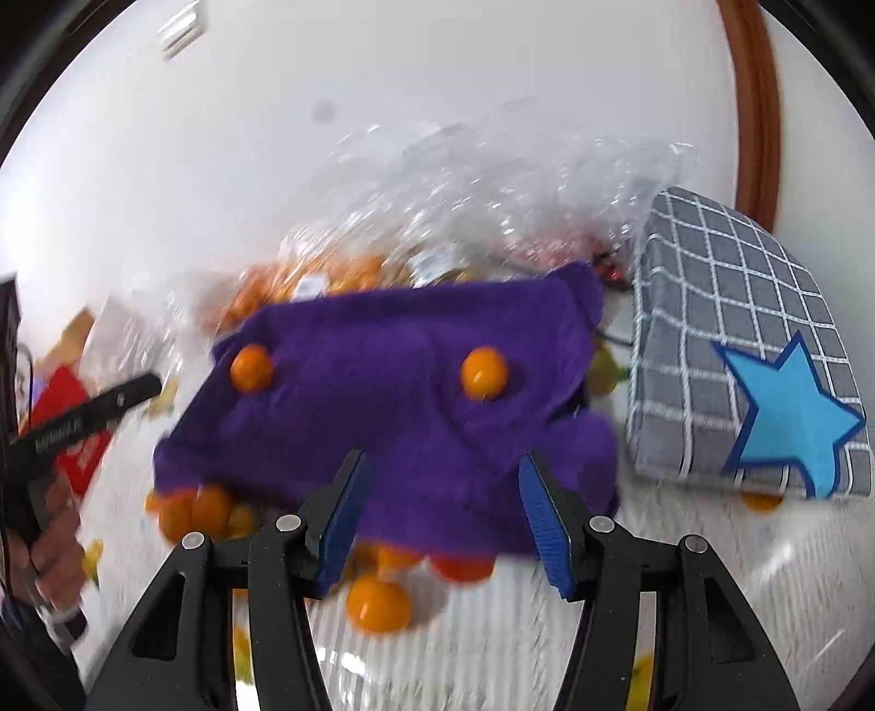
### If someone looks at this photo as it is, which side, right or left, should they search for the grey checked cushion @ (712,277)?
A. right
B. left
A

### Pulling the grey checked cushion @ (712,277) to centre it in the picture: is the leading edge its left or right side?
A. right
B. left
B

